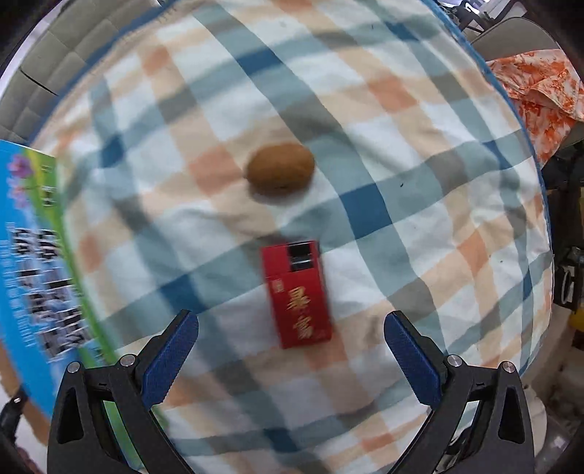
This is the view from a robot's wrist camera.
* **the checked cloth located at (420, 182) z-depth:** 14 cm
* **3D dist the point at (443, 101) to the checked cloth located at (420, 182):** 9 cm
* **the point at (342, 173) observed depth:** 14 cm
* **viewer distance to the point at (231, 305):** 15 cm
